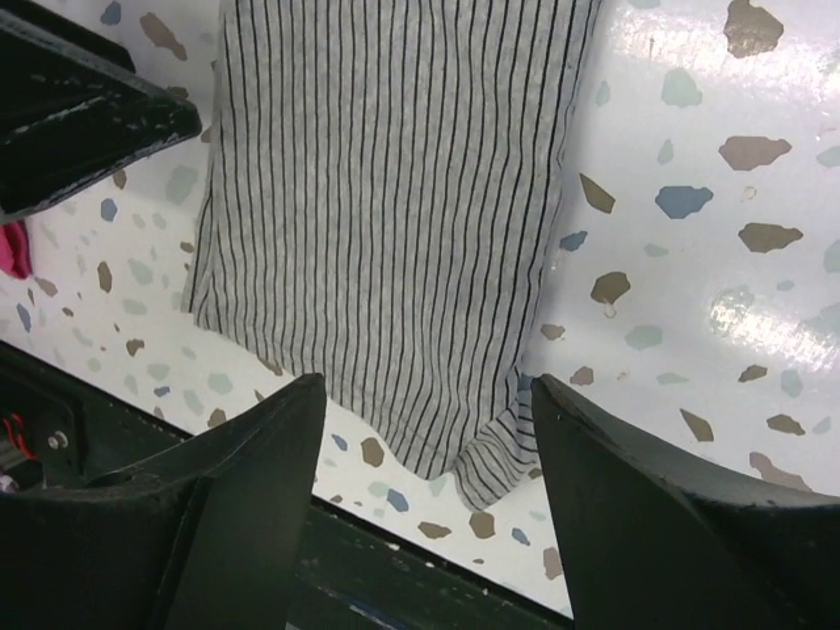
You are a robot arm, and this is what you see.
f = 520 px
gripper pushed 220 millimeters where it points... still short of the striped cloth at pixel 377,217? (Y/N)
N

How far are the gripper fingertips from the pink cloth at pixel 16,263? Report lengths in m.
Something like 0.34 meters.

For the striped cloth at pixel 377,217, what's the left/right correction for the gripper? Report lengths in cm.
It's 2 centimeters to the left.

